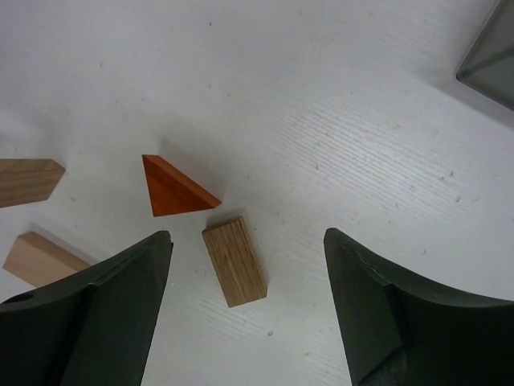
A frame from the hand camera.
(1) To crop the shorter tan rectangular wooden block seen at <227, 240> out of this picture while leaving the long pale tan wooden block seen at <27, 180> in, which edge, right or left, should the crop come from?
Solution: Right.
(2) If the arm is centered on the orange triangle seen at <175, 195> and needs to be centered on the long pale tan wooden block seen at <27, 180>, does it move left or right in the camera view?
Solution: Left.
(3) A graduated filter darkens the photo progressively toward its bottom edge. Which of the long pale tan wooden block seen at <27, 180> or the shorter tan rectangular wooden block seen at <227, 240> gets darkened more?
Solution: The shorter tan rectangular wooden block.
